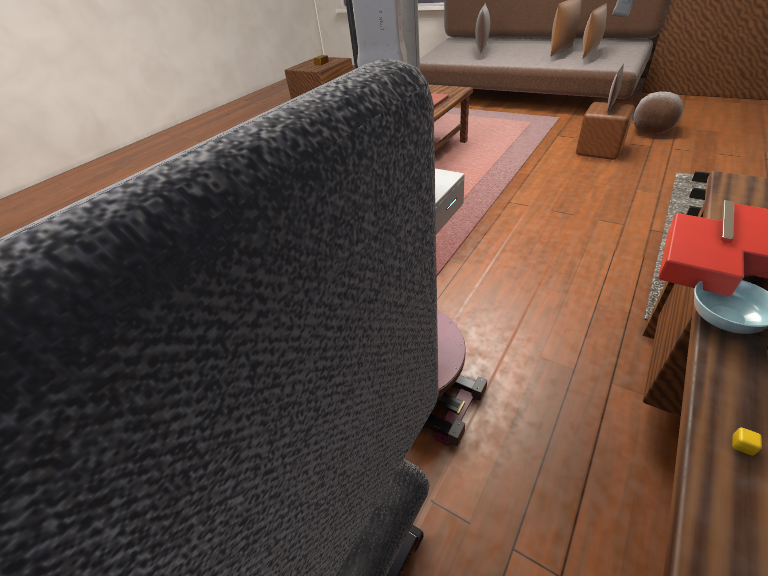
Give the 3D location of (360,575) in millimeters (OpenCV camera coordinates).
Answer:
(-45, 555, 774)

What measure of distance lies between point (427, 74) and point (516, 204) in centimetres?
229.1

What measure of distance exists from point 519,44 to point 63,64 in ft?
14.484

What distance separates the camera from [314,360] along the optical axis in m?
0.301

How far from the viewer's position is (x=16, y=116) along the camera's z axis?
11.601 feet

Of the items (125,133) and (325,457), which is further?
(125,133)

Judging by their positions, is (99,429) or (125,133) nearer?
(99,429)

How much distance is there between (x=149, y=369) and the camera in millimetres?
186

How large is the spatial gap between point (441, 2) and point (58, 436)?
19.603ft

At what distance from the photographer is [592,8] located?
374.5cm

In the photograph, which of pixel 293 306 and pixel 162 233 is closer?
pixel 162 233

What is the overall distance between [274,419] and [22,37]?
192.45 inches

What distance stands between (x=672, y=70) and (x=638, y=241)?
2.658 meters

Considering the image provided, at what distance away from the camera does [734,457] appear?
0.657 metres

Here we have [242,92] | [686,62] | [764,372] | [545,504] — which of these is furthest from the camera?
[242,92]

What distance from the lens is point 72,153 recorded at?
395.9cm

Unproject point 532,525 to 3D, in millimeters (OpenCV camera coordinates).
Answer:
(468, 748, 1264)

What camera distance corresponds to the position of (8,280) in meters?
0.148

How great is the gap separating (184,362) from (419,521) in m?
1.335

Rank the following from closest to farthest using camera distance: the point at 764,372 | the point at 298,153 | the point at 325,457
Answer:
the point at 298,153, the point at 325,457, the point at 764,372

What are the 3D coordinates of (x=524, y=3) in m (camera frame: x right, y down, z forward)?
(1.401, -2.837, 4.000)

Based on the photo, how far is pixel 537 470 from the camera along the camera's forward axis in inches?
54.60

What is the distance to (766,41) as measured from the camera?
10.956ft
